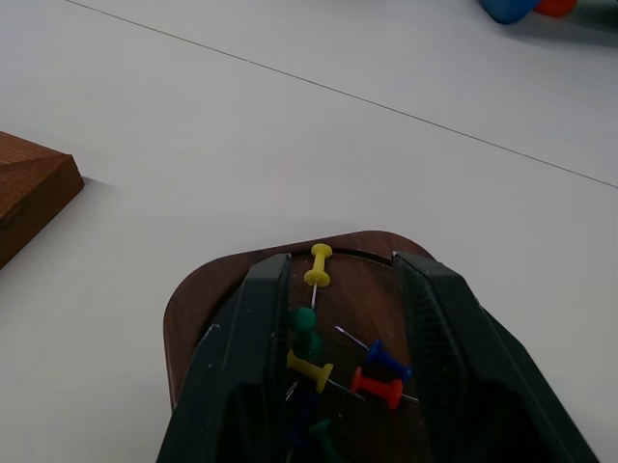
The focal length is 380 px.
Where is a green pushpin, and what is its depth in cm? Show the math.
Position in the image: (307, 342)
Opposite edges: (301, 306), (309, 360)
Apparent size = √((309 - 301)² + (360 - 306)²) = 55 px
Actual size ≈ 1.5 cm
Depth = focal length × actual size / apparent size = 380 × 1.5 / 55 = 10.4 cm
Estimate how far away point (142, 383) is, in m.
0.105
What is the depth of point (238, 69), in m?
0.211
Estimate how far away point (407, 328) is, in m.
0.088
